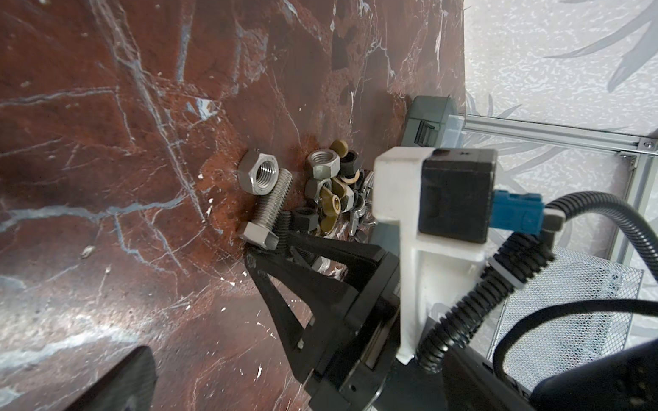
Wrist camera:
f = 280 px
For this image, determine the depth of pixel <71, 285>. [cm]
Approximately 10.5 centimetres.
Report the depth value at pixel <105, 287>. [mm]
Approximately 118 millimetres.
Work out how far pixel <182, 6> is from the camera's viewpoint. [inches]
Approximately 4.5 inches.
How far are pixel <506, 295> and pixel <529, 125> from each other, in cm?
Approximately 82.8 centimetres.
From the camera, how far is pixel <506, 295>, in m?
Approximately 0.115 metres.
